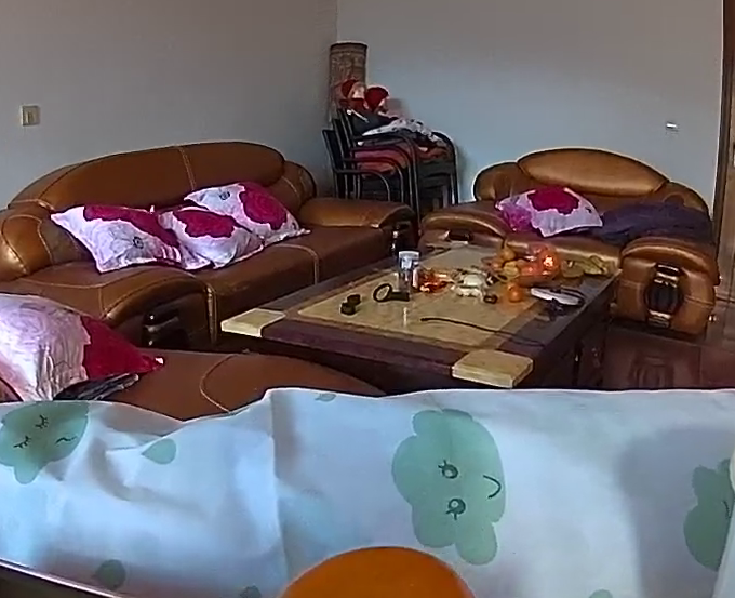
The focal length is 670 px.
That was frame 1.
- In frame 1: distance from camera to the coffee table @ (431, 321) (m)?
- ~1.7 metres
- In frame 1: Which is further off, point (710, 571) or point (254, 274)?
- point (254, 274)
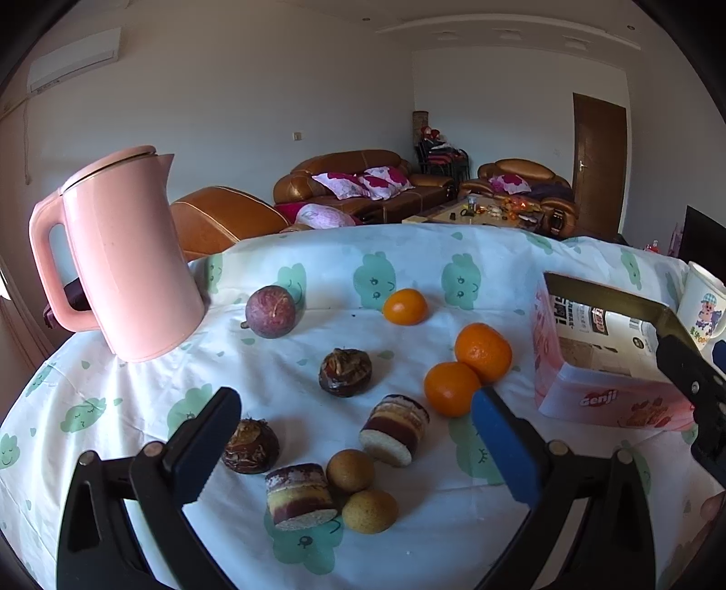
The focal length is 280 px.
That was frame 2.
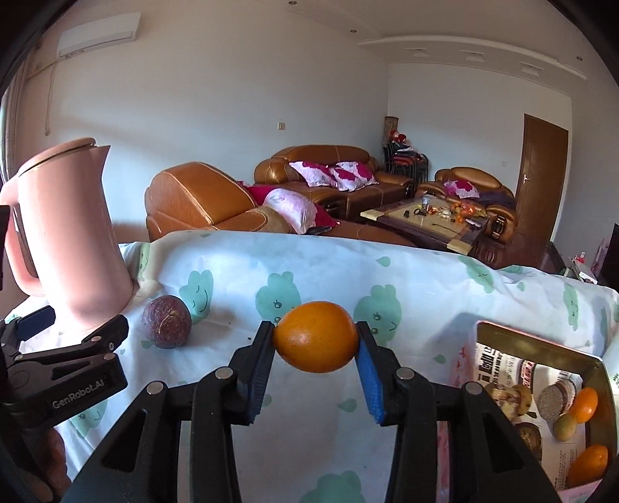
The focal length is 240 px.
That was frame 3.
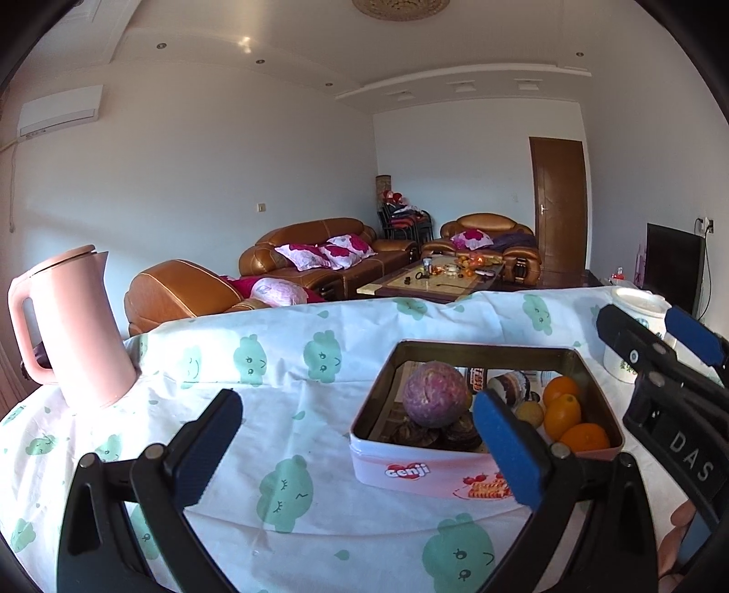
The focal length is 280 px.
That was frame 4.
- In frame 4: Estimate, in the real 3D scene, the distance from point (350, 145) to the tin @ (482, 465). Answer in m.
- ~4.5 metres
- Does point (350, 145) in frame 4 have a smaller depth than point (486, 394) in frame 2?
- nope
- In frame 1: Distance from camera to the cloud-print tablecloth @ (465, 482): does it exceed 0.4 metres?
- nope
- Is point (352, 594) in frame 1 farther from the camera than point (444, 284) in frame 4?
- nope
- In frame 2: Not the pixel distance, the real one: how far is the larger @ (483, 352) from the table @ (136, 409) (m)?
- ~0.3 metres
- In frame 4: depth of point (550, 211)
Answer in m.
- ~3.3 metres
